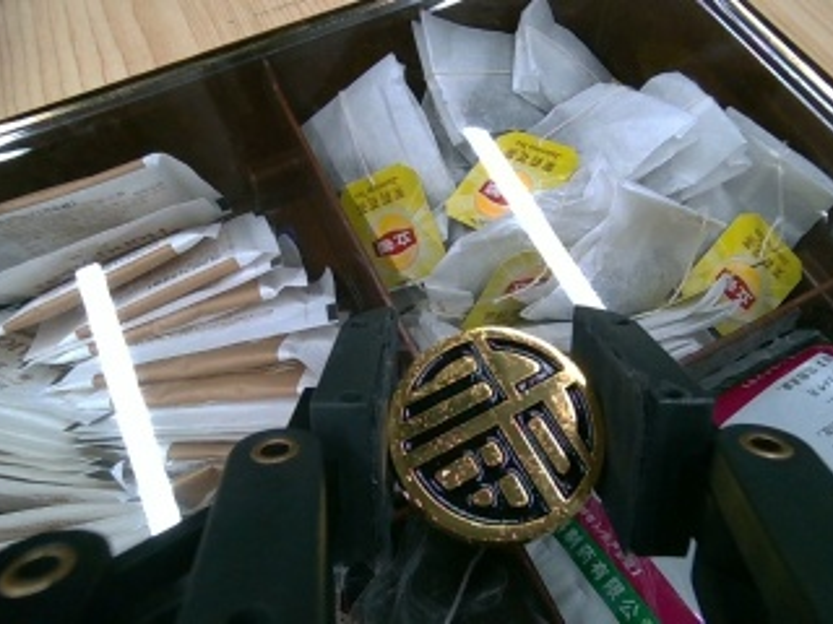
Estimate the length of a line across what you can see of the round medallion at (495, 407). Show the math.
Physical span: about 3.2 cm
Edge pixels: (495, 326), (495, 542)
Span in the image = 542 - 326 = 216 px
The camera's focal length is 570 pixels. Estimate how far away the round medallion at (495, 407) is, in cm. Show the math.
Distance from the camera = focal length * physical span / span in the image = 570 * 3.2 / 216 = 8.4 cm
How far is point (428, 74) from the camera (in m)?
0.166
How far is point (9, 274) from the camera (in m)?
0.140
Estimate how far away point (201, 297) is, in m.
0.148
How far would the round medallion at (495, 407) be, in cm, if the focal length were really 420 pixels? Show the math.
Distance from the camera = focal length * physical span / span in the image = 420 * 3.2 / 216 = 6.2 cm
